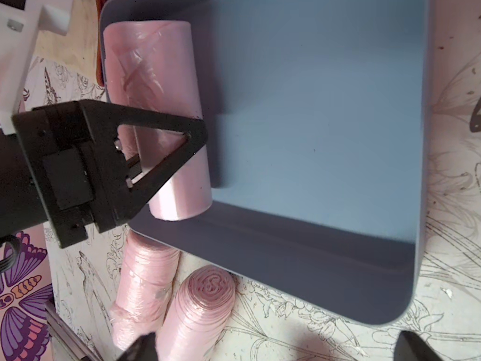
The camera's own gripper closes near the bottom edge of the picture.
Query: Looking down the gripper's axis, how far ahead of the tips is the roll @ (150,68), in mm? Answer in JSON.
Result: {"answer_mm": 170}
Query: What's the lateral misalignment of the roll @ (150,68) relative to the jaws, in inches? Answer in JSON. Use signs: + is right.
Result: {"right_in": -3.6}
